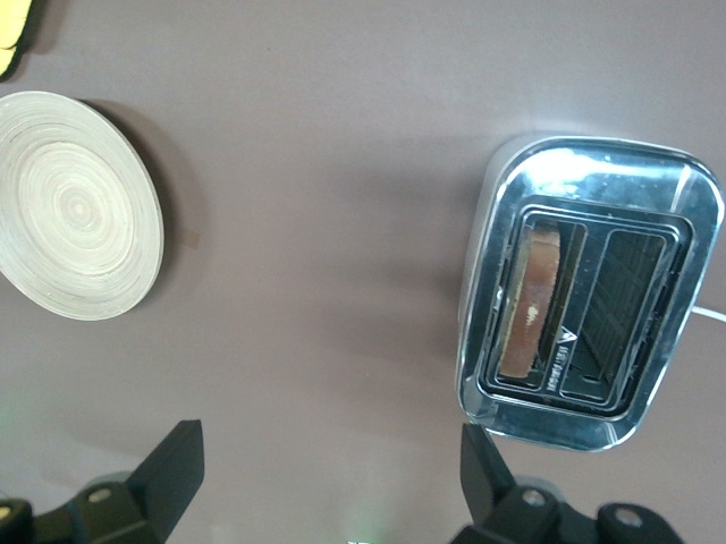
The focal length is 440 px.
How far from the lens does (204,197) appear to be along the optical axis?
56.8 cm

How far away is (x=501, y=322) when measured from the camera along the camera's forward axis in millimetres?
345

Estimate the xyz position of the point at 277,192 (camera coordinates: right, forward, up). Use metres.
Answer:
(-0.110, 0.543, 0.101)

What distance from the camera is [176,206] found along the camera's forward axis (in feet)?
1.906

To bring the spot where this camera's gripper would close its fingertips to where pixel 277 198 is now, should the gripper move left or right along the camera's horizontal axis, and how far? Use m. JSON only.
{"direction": "left", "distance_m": 0.099}

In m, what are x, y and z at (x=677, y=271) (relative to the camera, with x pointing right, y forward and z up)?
(0.219, 0.306, 0.002)

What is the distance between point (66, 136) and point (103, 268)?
0.182m

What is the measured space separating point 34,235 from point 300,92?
45.5 cm

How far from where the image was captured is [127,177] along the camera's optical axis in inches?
22.06

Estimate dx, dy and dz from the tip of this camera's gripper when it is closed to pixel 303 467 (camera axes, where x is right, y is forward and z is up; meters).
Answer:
(-0.085, 0.506, -0.237)

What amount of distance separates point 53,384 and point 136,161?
1.489ft

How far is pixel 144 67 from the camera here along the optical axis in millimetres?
531

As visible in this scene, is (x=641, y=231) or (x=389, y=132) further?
(x=389, y=132)

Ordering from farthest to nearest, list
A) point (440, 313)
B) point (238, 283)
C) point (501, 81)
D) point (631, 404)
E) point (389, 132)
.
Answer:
point (238, 283) → point (440, 313) → point (389, 132) → point (501, 81) → point (631, 404)

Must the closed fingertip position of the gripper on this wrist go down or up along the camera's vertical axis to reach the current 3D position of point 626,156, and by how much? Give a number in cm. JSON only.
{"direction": "up", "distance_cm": 13.8}

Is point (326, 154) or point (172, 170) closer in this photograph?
point (326, 154)

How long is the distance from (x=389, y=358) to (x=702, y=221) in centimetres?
37.9

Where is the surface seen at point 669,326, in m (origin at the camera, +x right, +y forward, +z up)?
(0.223, 0.320, -0.039)

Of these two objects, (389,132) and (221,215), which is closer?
(389,132)

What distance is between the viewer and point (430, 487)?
0.631 m

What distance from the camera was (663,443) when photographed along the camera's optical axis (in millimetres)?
537

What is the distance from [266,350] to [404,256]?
243 millimetres

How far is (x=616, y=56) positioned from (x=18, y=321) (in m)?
0.907

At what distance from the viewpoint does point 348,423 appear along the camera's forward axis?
0.626 m

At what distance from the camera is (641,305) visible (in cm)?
32.5

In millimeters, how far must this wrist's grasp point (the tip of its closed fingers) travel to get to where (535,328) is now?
174

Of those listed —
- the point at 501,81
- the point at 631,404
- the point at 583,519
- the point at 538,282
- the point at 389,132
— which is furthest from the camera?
the point at 389,132
